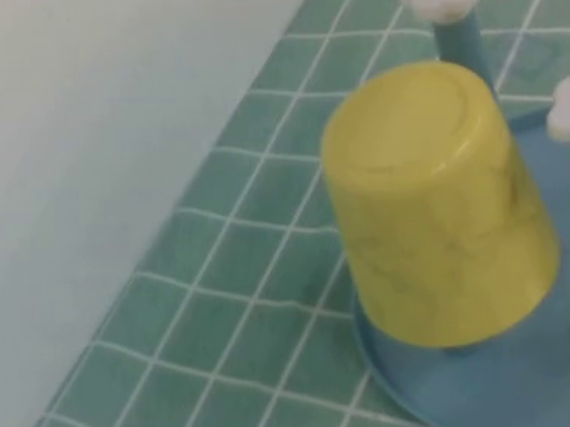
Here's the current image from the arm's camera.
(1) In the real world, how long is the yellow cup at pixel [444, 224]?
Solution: About 10.0 cm
